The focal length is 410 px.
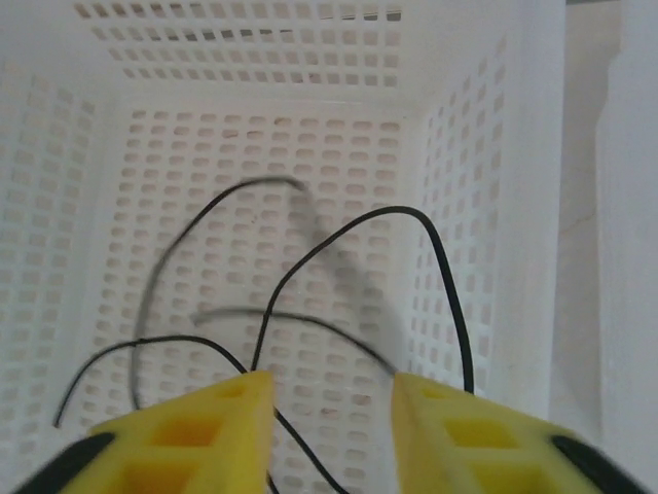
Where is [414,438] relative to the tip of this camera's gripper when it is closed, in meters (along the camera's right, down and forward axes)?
(0.014, 0.000, -0.023)

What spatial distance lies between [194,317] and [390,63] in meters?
0.173

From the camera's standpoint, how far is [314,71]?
21.8cm

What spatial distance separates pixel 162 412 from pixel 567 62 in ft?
0.833

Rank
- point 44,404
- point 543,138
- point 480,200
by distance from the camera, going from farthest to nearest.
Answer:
point 44,404
point 480,200
point 543,138

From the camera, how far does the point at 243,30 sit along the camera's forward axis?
0.663ft

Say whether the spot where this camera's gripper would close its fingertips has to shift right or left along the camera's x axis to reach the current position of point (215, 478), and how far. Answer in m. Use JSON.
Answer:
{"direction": "left", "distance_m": 0.016}

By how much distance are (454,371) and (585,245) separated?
0.117 m

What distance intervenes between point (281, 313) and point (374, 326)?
52mm

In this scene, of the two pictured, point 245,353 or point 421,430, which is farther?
point 245,353

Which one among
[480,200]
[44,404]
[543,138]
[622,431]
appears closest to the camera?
[543,138]

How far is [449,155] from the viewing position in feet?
0.573

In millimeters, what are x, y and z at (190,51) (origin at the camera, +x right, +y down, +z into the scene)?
(-74, -106, 218)

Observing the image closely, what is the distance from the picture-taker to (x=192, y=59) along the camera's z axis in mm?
223

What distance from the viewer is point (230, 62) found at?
8.71 inches

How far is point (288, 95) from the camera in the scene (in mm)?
233

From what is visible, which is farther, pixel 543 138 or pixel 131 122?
pixel 131 122

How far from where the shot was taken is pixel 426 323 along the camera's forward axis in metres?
0.184

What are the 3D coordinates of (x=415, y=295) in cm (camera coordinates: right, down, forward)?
(4.4, 2.4, 20.2)

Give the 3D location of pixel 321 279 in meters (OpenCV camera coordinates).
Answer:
(-0.003, 0.018, 0.222)

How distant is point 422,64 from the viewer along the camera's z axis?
195 millimetres

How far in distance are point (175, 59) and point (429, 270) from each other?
0.590 feet

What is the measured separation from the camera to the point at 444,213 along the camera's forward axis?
0.175 m

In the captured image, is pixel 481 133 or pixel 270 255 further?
pixel 270 255

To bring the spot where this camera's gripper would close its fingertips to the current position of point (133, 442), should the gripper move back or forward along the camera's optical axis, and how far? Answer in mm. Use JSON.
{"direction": "back", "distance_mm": 32}

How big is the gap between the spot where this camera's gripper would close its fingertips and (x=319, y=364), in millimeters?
127

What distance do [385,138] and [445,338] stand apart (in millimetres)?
118
